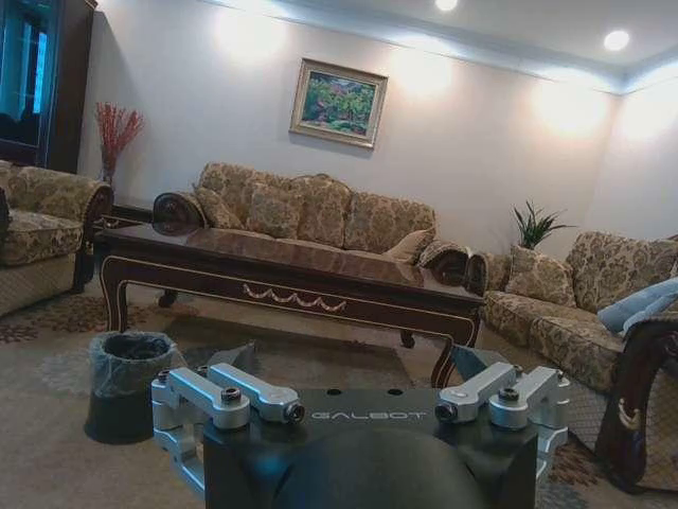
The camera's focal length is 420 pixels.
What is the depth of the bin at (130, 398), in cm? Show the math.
Actual span ≈ 33.8 cm
Opposite edges: (127, 442), (135, 332)
Span in the image = √((135 - 127)² + (442 - 332)²) = 110 px
Distance = focal length · actual span / span in the image = 420 · 33.8 / 110 = 129.1 cm
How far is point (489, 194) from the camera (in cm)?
395.1
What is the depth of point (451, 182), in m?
3.916
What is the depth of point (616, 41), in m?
3.417
